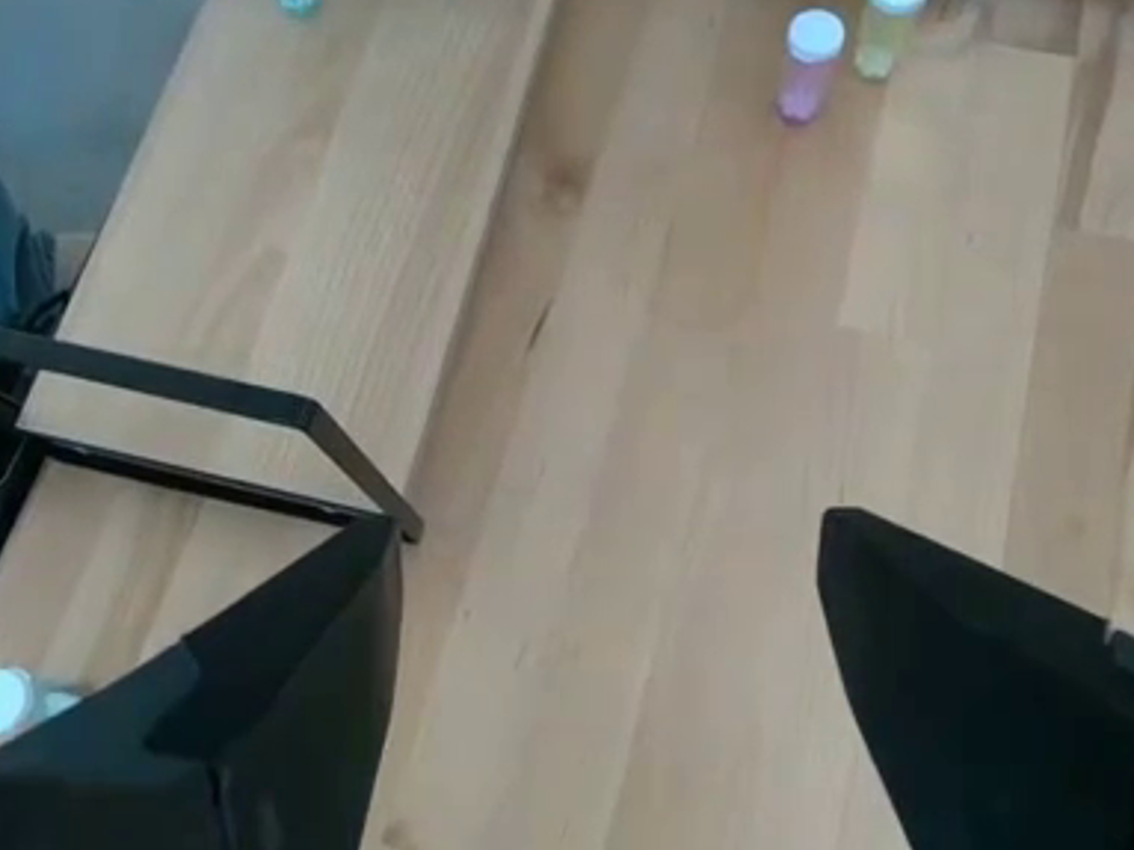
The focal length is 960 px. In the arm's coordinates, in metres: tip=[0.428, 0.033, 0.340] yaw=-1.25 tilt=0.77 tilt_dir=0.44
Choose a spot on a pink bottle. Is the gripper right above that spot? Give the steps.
Pink bottle: pixel (815, 31)
Spot straight below the gripper: (643, 736)
Error right in the picture ~ 0.098 m
Error up in the picture ~ 0.325 m
Picture right, in the arm's axes = (cos(yaw), sin(yaw)) = (cos(-1.25), sin(-1.25)) = (0.315, -0.949)
Picture up, in the arm's axes = (-sin(yaw), cos(yaw)) = (0.949, 0.315)
Move = error right * picture right + error up * picture up = 0.098 * (0.315, -0.949) + 0.325 * (0.949, 0.315) = (0.339, 0.009) m
Target = tip + move = (0.428, 0.033) + (0.339, 0.009) = (0.767, 0.042) m
Length of the move = sqrt(0.339**2 + 0.009**2) = 0.339 m
Lined up (within 0.02 m)? 0.339 >= 0.02, so no
